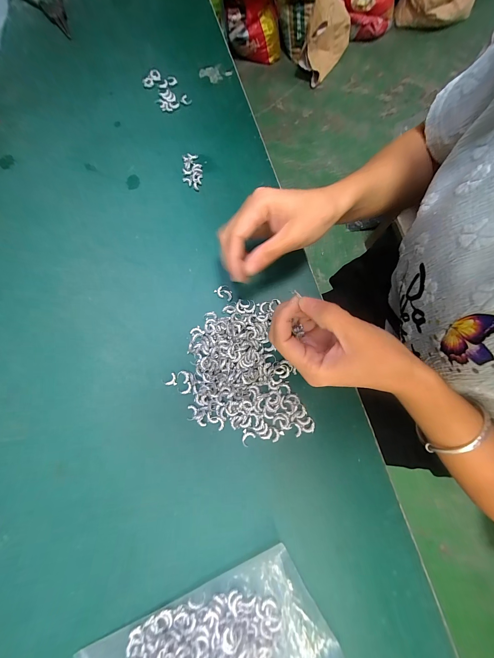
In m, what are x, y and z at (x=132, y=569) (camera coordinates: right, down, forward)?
(-0.105, 0.220, 0.234)

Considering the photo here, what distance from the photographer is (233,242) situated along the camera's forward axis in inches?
8.82

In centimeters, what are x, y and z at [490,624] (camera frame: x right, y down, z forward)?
(77.0, 93.6, 80.9)

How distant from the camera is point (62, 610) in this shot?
226 millimetres

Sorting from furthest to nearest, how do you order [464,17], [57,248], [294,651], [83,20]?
[464,17], [83,20], [57,248], [294,651]

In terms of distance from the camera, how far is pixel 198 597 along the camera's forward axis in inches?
8.96

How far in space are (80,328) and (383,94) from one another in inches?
76.05

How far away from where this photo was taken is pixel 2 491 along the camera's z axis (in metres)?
0.25

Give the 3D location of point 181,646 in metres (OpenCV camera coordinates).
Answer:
(-0.054, 0.261, 0.210)

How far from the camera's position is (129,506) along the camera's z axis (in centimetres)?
24.7

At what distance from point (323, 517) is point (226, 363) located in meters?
0.17

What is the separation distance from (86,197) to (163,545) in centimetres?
40.5

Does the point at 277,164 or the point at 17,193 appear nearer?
the point at 17,193

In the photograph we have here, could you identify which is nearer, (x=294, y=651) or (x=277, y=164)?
(x=294, y=651)

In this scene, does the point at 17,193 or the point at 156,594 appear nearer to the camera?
the point at 156,594

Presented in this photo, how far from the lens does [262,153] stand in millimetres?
341

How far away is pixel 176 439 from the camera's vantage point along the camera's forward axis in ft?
0.85

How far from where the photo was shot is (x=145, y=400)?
0.27 metres

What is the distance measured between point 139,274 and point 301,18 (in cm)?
178.3

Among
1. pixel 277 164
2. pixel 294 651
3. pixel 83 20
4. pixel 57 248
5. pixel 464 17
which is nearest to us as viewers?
pixel 294 651

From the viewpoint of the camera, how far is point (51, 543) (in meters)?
0.24

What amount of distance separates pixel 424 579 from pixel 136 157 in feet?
1.84

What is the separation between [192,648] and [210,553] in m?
0.06
